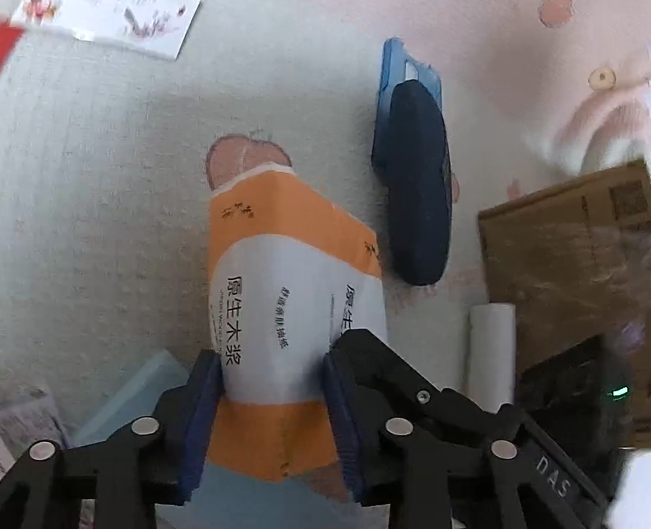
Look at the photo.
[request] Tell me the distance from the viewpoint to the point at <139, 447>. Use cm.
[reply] 6.3
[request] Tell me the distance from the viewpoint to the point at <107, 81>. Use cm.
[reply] 13.9
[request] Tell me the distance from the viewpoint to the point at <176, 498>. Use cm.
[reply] 6.0
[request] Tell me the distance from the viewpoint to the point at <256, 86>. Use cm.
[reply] 19.5
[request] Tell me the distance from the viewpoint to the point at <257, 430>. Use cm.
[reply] 10.2
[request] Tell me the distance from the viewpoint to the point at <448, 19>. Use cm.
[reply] 28.9
